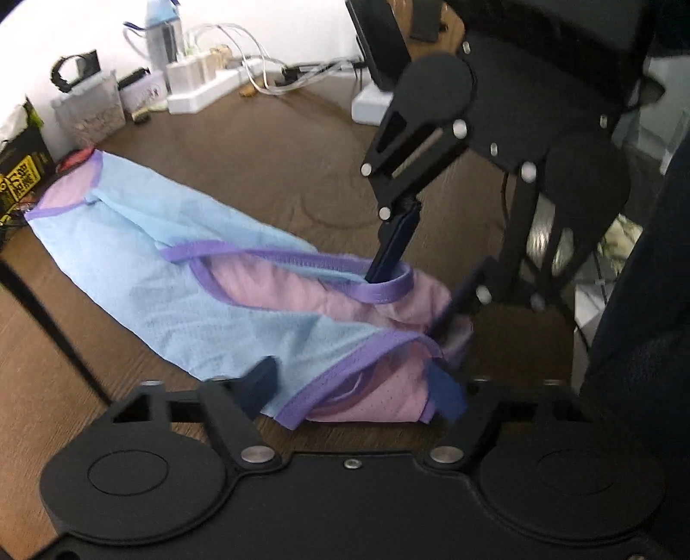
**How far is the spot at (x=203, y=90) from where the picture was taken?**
~16 inches

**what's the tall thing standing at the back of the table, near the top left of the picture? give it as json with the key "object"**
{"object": "bottle"}

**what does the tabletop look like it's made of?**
dark brown wood

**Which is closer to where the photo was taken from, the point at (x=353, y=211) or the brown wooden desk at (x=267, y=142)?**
the point at (x=353, y=211)

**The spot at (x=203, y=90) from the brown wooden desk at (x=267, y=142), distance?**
~8 inches

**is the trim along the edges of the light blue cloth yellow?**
no, the trim is purple

